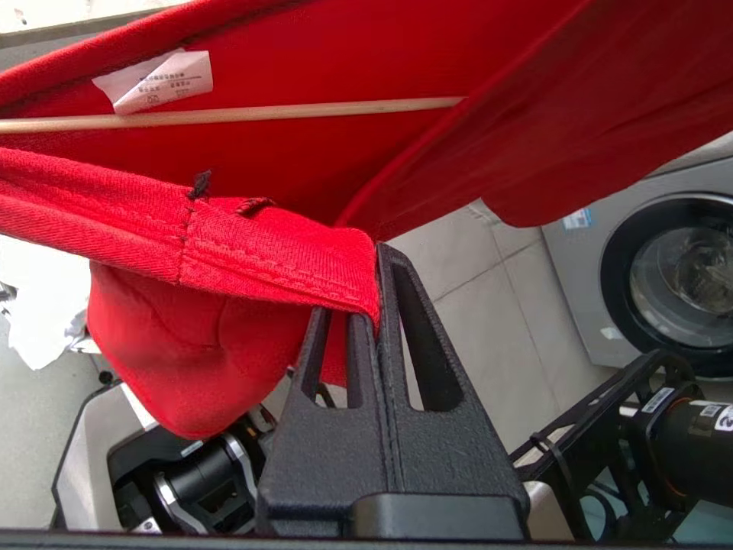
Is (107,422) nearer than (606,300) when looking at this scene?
Yes

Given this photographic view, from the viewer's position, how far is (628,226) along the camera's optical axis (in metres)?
1.488

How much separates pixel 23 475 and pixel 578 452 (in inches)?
42.42

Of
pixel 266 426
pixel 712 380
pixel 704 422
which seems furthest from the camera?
pixel 712 380

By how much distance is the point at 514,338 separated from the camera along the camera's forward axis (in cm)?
171.5

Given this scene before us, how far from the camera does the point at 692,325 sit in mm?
1533

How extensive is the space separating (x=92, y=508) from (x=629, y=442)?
32.60 inches

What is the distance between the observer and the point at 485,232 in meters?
1.675

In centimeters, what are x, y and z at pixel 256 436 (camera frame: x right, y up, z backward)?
(-24.3, -35.7, -106.8)

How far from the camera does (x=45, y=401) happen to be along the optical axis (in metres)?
1.002

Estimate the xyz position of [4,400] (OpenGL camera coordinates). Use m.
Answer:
(-0.758, -0.263, -0.963)

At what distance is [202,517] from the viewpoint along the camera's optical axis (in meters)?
0.881

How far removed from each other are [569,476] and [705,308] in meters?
1.398

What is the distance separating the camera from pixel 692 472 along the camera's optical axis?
0.459 metres

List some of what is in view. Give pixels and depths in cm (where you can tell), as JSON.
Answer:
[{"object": "garment", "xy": [262, 244]}, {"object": "washing machine", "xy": [695, 283], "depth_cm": 157.9}, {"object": "white neck label", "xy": [154, 81]}]

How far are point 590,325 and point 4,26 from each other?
179.4 cm

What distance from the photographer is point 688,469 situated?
462 millimetres

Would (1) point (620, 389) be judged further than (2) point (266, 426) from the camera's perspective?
No
